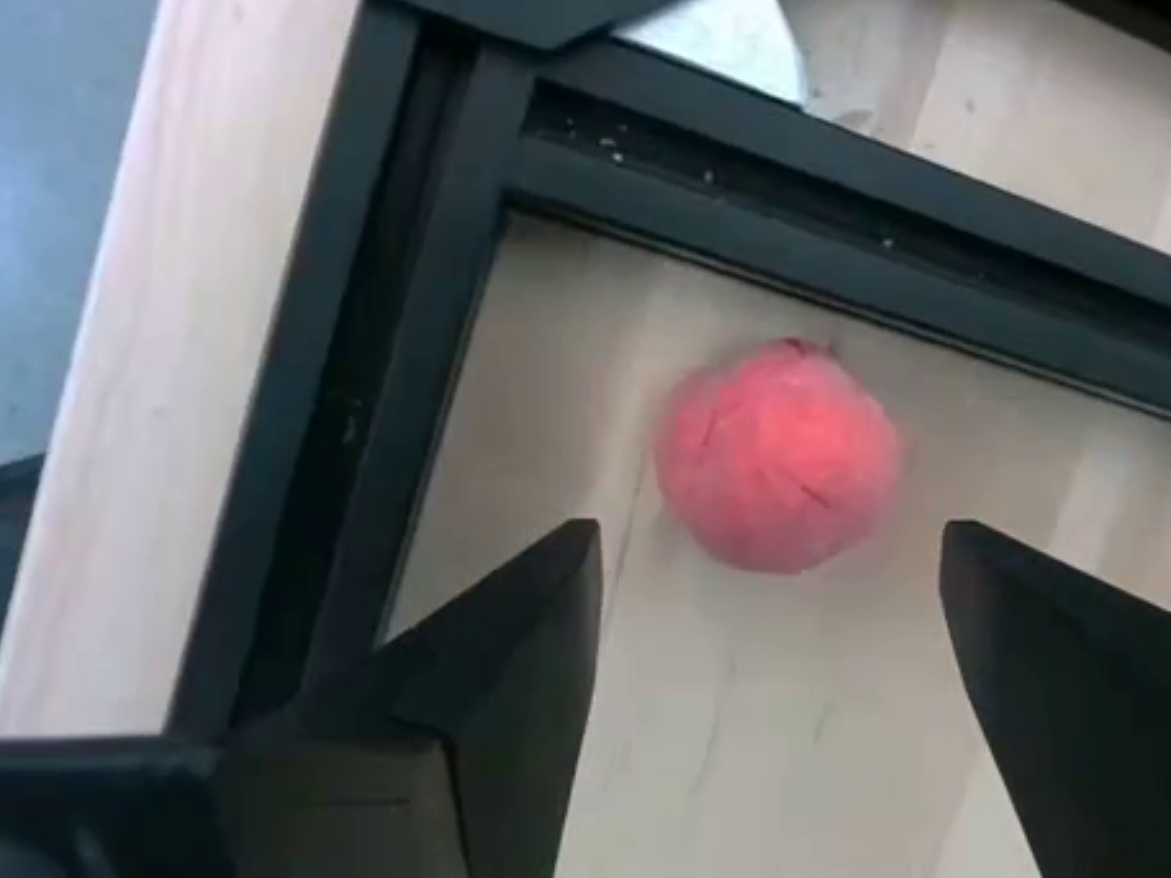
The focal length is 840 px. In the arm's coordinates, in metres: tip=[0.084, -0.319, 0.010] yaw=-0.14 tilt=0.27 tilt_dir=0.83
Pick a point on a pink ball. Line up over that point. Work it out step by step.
Pink ball: at (779, 445)
Spot straight below the gripper: (786, 551)
Offset right in the image ≈ -0.002 m
Offset up in the image ≈ 0.015 m
Image right, in the arm's axes = (cos(yaw), sin(yaw)) = (cos(-0.14), sin(-0.14)) = (0.990, -0.140)
Image up, in the arm's axes = (-sin(yaw), cos(yaw)) = (0.140, 0.990)
Move = offset right × image right + offset up × image up = -0.002 × (0.990, -0.140) + 0.015 × (0.140, 0.990) = (0.000, 0.015) m
Target = tip + move = (0.084, -0.319) + (0.000, 0.015) = (0.084, -0.304) m
Length of the move = √(0.000² + 0.015²) = 0.015 m
Lined up to begin with (within 0.02 m)? 0.015 < 0.02, so yes
